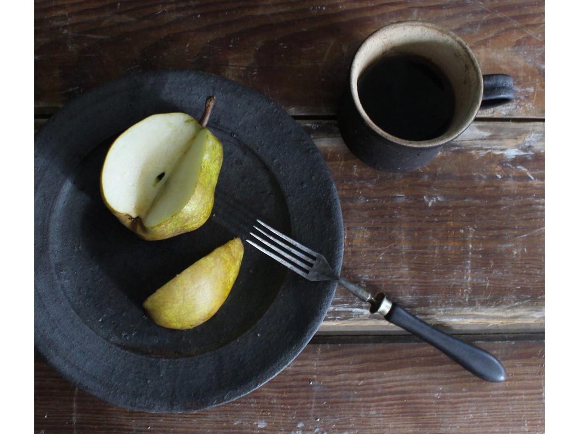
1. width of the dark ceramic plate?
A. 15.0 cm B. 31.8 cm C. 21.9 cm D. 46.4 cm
C
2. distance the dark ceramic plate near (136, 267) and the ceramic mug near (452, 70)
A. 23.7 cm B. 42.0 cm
A
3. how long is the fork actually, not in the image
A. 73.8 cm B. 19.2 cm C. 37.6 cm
B
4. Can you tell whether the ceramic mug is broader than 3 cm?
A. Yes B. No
A
